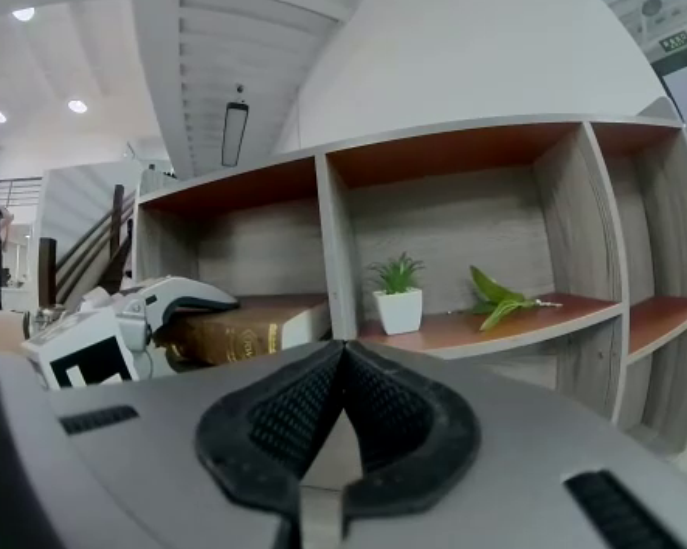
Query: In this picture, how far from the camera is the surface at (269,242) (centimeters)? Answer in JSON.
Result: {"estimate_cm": 37.9}
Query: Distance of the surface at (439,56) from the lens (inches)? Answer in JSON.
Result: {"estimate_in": 21.3}
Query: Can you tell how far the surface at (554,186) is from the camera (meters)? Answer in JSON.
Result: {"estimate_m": 0.236}
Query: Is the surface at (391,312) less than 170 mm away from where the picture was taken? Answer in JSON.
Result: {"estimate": false}
